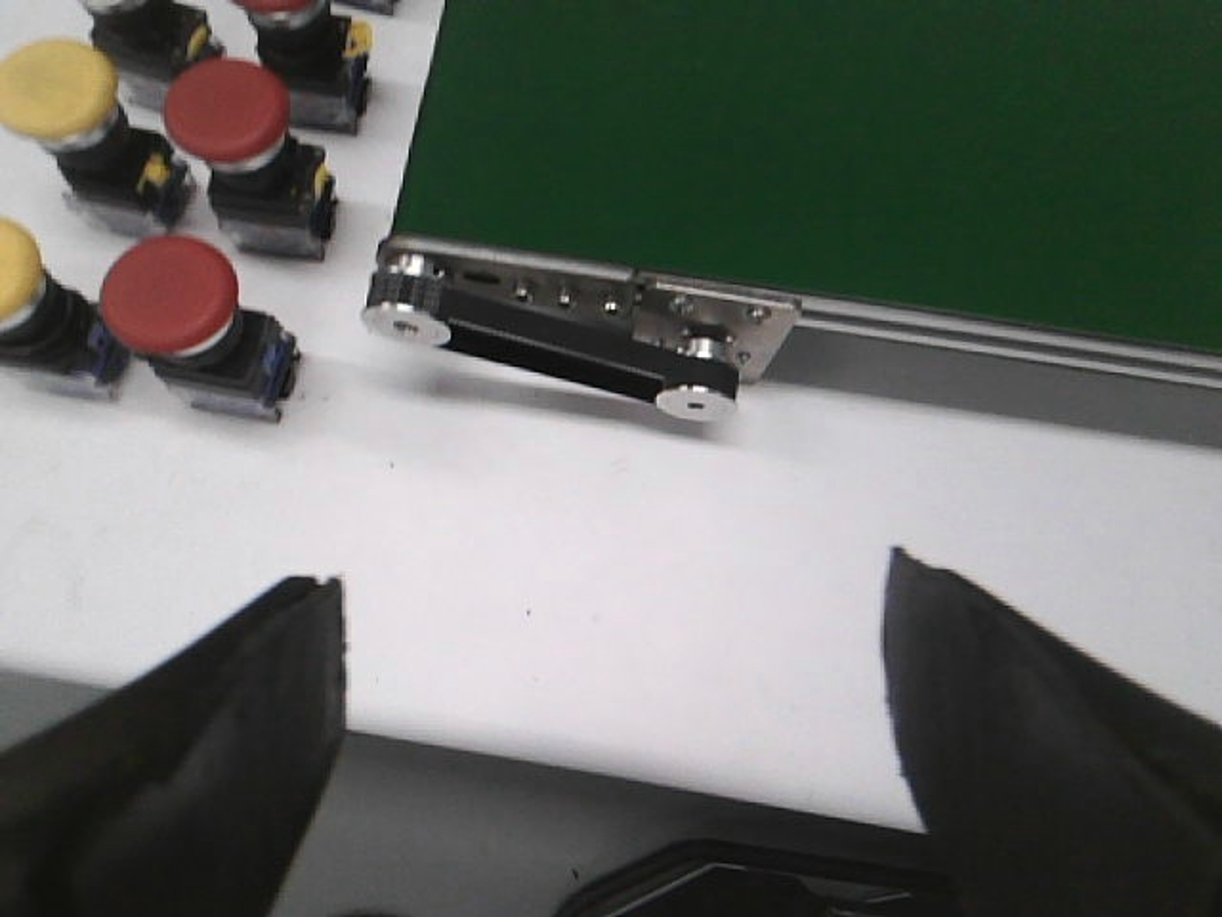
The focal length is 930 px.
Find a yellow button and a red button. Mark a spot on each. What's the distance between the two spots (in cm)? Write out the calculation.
Yellow button: at (58, 85), depth ≈ 29.1 cm
Red button: at (172, 291), depth ≈ 27.3 cm
Difference across the image ≈ 7.9 cm
Depth difference = 29.1 - 27.3 = 1.8 cm
Total distance = √(difference across the image² + depth difference²) = √(7.9² + 1.8²) = 8.1 cm
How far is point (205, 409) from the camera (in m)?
0.338
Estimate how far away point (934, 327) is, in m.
0.291
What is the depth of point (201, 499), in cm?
32.7
